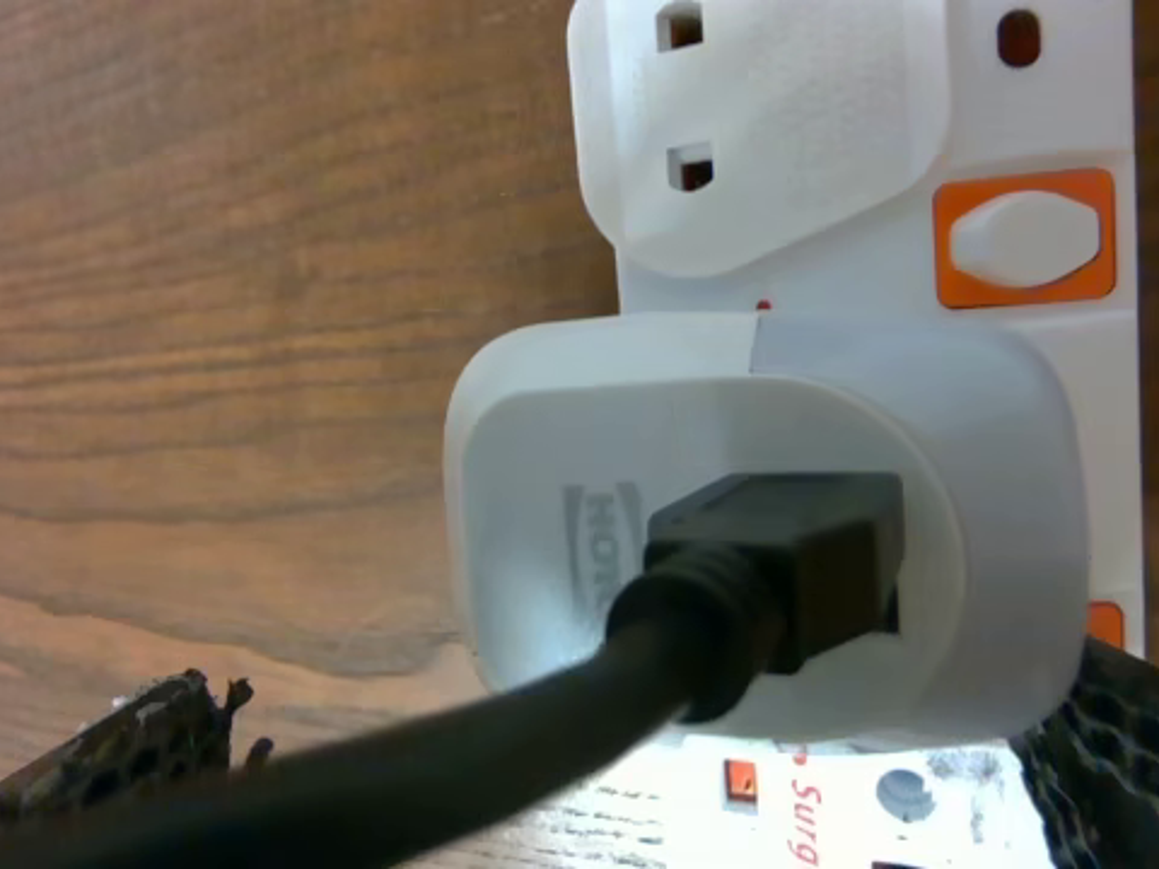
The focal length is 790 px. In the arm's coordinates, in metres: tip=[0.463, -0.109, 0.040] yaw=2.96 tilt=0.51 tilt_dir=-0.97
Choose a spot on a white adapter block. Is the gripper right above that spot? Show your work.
White adapter block: pixel (619, 409)
Going straight down, the gripper lands at: (689, 604)
Gap right in the image ~ 0.008 m (measured in the arm's xy plane; from this camera angle, the point appears left of the landing spot)
Gap up in the image ~ 0.038 m
Image right, in the arm's axes = (cos(yaw), sin(yaw)) = (cos(2.96), sin(2.96)) = (-0.984, 0.181)
Image up, in the arm's axes = (-sin(yaw), cos(yaw)) = (-0.181, -0.984)
Move = gap right * image right + gap up * image up = 0.008 * (-0.984, 0.181) + 0.038 * (-0.181, -0.984) = (-0.015, -0.036) m
Target = tip + move = (0.463, -0.109) + (-0.015, -0.036) = (0.448, -0.145) m
Distance to move = sqrt((-0.015)**2 + (-0.036)**2) = 0.039 m
Lined up (within 0.02 m)? 0.039 >= 0.02, so no
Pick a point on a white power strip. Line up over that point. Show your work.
White power strip: pixel (860, 158)
Going straight down, the gripper lands at: (689, 604)
Gap right in the image ~ 0.029 m
Gap up in the image ~ 0.067 m
Image right, in the arm's axes = (cos(yaw), sin(yaw)) = (cos(2.96), sin(2.96)) = (-0.984, 0.181)
Image up, in the arm's axes = (-sin(yaw), cos(yaw)) = (-0.181, -0.984)
Move = gap right * image right + gap up * image up = 0.029 * (-0.984, 0.181) + 0.067 * (-0.181, -0.984) = (-0.041, -0.061) m
Target = tip + move = (0.463, -0.109) + (-0.041, -0.061) = (0.422, -0.170) m
Distance to move = sqrt((-0.041)**2 + (-0.061)**2) = 0.073 m
Lined up already (within 0.02 m)? 0.073 >= 0.02, so no
